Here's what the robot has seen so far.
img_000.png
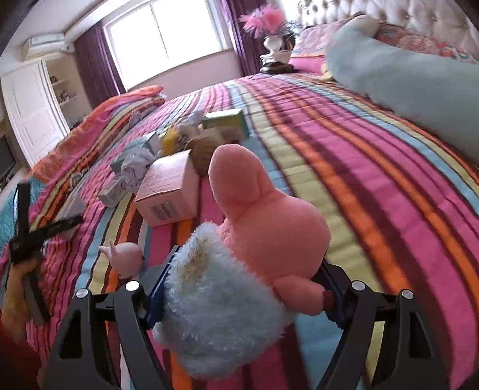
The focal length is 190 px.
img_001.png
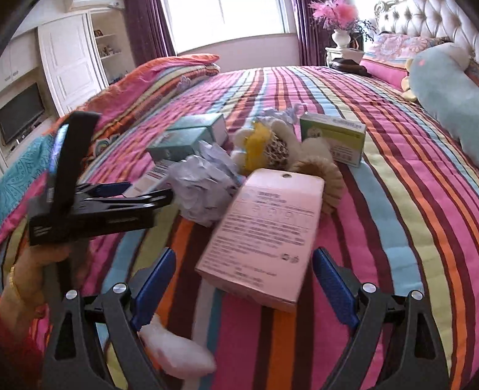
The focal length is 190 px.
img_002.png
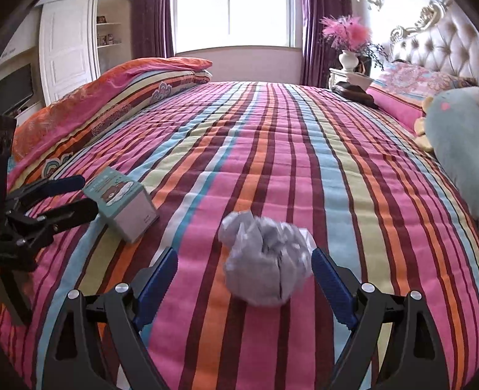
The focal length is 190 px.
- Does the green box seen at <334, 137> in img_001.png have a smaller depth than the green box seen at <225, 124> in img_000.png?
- yep
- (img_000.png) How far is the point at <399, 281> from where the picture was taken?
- approx. 9.4 cm
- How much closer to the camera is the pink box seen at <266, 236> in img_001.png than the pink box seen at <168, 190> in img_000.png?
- 7.2 cm
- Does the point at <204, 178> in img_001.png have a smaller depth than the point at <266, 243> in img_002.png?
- nope
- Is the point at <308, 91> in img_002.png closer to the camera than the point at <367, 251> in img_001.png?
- nope
